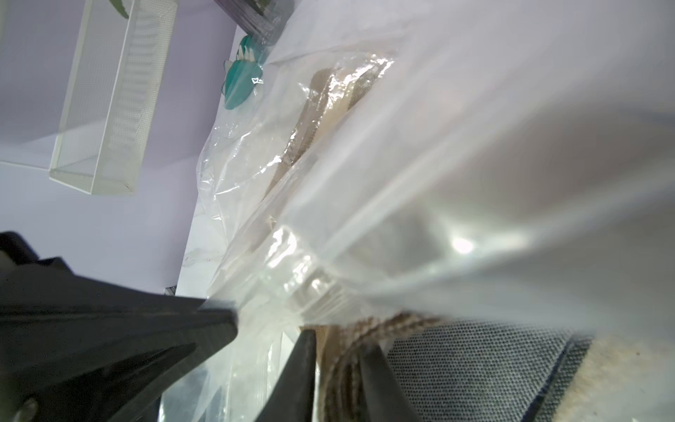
1. Tell me which of the spot at [361, 373] and the spot at [530, 399] sits nearer to the lens.
The spot at [361, 373]
2. How far into the scene is the spot at [145, 338], counting from the camera, in cm?
Approximately 9.4 cm
3. So how far away from us is the spot at [469, 340] in this picture, in cm?
Approximately 16.5 cm
4. I need to know which of the spot at [132, 269] and the spot at [366, 390] is farther from the camera.
The spot at [132, 269]
5. How far back from the lens is the spot at [460, 370], in cm?
Approximately 16.2 cm
